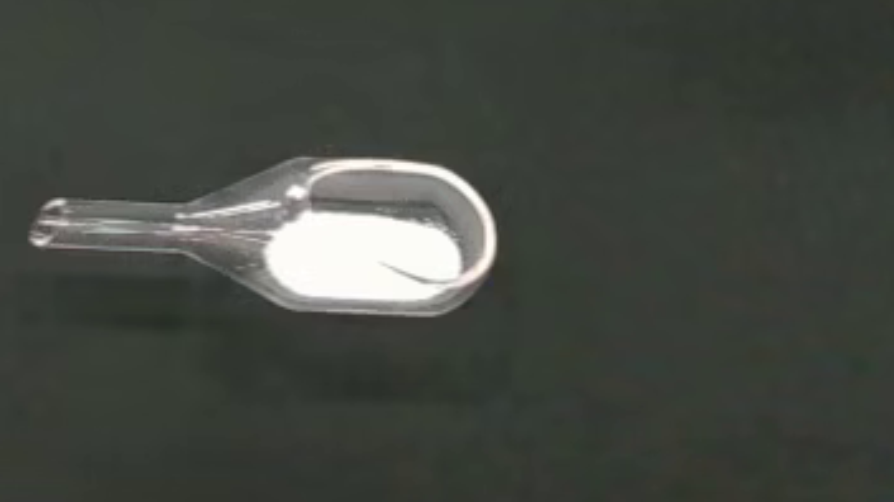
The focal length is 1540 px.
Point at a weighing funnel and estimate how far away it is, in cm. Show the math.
Location: (343, 237)
Edge pixels: (34, 223), (495, 241)
Size in the image = sqrt((495 - 34)**2 + (241 - 223)**2) = 461 px
True size ~ 10.8 cm
Depth = focal length * true size / size in the image = 1540 * 10.8 / 461 = 36.1 cm
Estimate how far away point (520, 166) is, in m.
0.385
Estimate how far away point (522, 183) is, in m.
0.382
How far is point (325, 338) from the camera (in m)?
0.358
